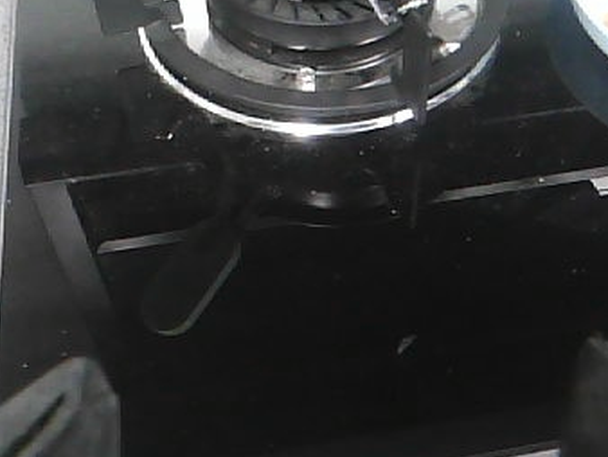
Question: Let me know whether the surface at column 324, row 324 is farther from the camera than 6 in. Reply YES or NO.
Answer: YES

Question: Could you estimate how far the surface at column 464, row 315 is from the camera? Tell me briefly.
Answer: Close to 12.9 in.

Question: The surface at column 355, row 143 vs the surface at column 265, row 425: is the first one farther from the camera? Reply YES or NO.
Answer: YES

